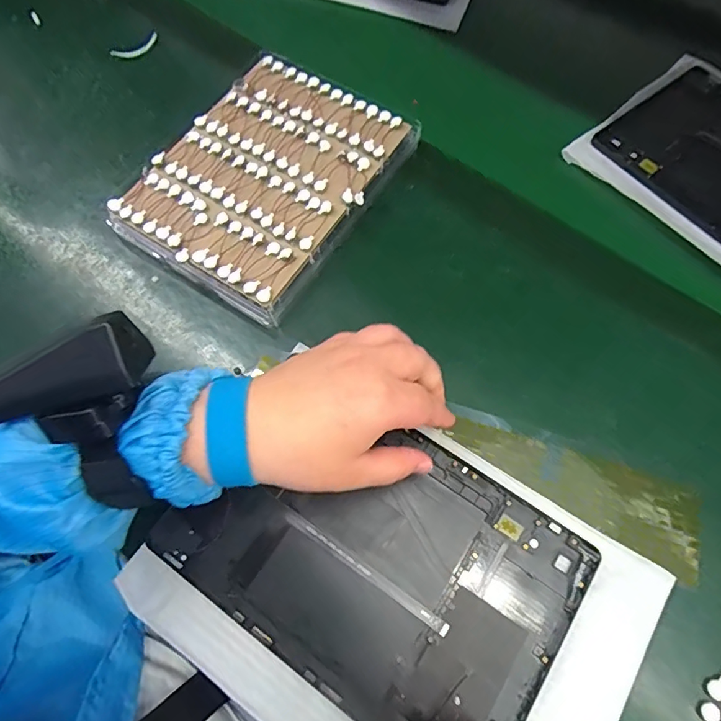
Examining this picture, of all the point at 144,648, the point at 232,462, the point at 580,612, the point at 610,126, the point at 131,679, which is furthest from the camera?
the point at 610,126

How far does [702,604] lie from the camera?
28.5cm

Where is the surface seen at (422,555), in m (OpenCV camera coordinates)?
(0.038, 0.120, 0.294)

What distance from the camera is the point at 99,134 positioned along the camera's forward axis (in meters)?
0.434

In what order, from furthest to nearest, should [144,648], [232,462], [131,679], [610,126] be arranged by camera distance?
[610,126], [144,648], [131,679], [232,462]

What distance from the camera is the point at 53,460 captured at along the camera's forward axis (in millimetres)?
218

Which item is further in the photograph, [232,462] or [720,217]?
[720,217]

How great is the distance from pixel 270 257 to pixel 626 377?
10.39 inches

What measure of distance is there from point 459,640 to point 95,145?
1.587 ft

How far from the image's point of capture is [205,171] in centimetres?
37.4

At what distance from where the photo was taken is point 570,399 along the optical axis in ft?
1.071

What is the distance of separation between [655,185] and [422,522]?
34.3 cm

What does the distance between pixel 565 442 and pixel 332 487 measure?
0.552 ft

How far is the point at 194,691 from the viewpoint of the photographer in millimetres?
353

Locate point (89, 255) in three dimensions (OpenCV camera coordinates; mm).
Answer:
(-217, -84, 382)

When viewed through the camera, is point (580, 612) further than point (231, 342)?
No

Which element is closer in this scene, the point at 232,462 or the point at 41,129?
the point at 232,462

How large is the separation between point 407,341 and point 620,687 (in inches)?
9.00

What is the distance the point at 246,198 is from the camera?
1.202ft

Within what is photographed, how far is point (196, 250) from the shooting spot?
0.350 m

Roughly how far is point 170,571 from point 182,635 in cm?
3.7

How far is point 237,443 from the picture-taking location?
225 mm

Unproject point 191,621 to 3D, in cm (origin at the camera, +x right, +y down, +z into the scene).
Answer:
(-10.1, 15.6, 28.5)
